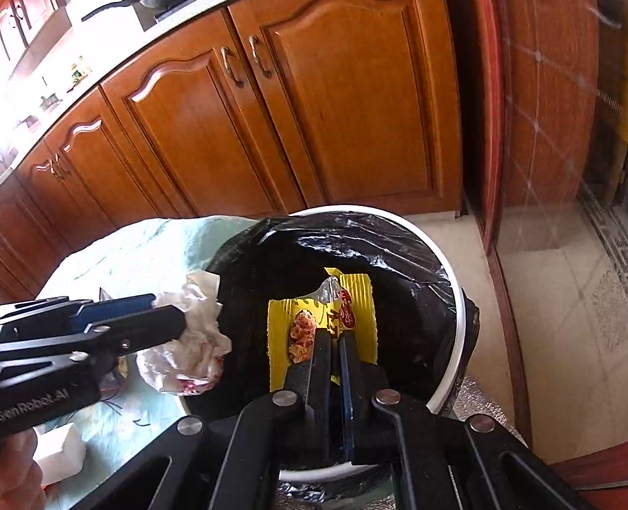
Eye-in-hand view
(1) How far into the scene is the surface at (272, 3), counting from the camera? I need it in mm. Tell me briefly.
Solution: Somewhere near 474 mm.
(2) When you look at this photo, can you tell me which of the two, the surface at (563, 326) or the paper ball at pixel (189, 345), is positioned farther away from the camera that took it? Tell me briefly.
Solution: The surface at (563, 326).
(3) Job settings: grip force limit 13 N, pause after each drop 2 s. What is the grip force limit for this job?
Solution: 13 N
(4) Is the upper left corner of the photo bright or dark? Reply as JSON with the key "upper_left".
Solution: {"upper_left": "bright"}
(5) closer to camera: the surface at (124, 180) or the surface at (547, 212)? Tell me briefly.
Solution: That would be the surface at (547, 212).
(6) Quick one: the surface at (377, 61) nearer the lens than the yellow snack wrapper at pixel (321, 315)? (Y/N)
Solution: N
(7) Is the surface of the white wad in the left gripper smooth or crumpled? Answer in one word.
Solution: Crumpled
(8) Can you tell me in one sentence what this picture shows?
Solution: A black gripper holds a yellow wrapper over a bin lined with a black bag, while a second gripper holds a crumpled white wad nearby, in front of wooden cabinets.
